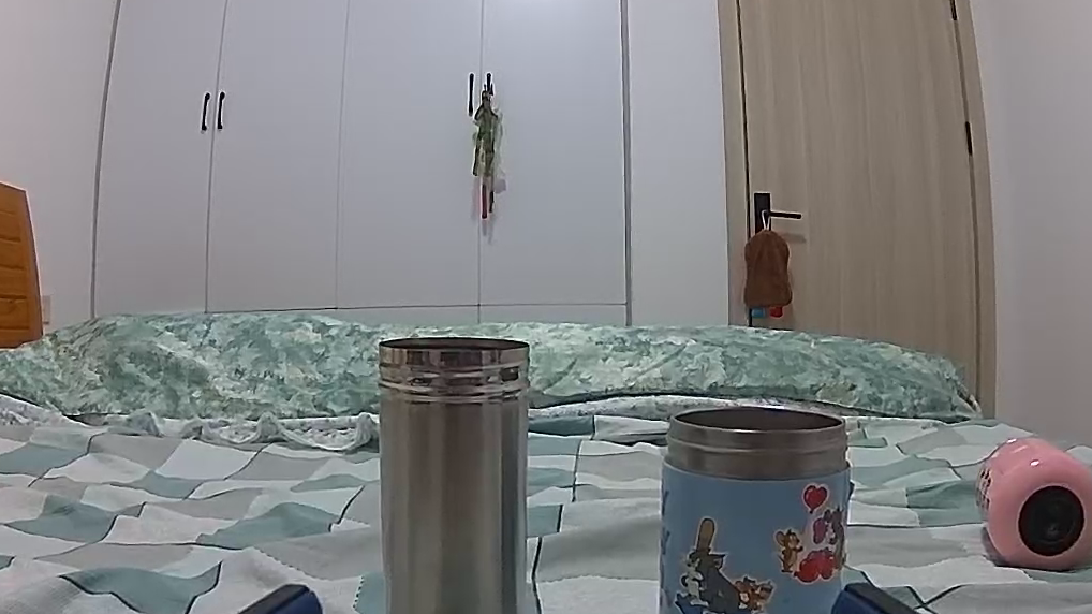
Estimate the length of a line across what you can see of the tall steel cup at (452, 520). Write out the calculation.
Real size ≈ 5.9 cm
Edges: (380, 520), (526, 520)
Size in the image = 526 - 380 = 146 px
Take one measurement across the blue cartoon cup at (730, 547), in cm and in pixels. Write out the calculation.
Real size ≈ 7.9 cm
Edges: (659, 544), (845, 553)
Size in the image = √((845 - 659)² + (553 - 544)²) = 186 px
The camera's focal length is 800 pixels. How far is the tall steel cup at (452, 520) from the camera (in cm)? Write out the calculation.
Distance from the camera = focal length × real size / size in the image = 800 × 5.9 / 146 = 32.3 cm
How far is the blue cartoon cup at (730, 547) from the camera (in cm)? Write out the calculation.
Distance from the camera = focal length × real size / size in the image = 800 × 7.9 / 186 = 34.0 cm
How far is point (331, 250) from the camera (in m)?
2.31
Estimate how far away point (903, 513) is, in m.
0.61
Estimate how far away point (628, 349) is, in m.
1.20
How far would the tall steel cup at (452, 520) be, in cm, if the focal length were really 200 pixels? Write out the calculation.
Distance from the camera = focal length × real size / size in the image = 200 × 5.9 / 146 = 8.1 cm
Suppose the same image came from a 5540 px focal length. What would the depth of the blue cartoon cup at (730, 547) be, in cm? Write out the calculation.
Distance from the camera = focal length × real size / size in the image = 5540 × 7.9 / 186 = 235.3 cm
